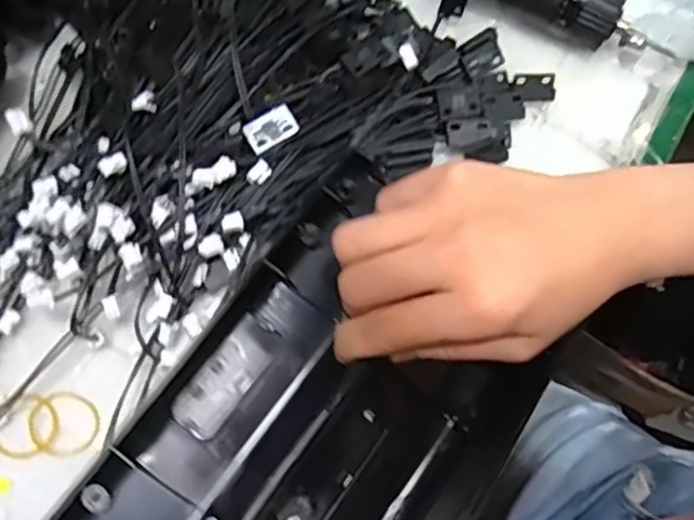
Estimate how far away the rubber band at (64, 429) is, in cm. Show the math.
Edge pixels: (28, 422), (101, 422)
True size ≈ 3.3 cm
Size in pixels = 101 − 28 = 73 px
Focal length ≈ 680 px
Depth = focal length × true size ÷ size in pixels = 680 × 3.3 ÷ 73 = 30.7 cm
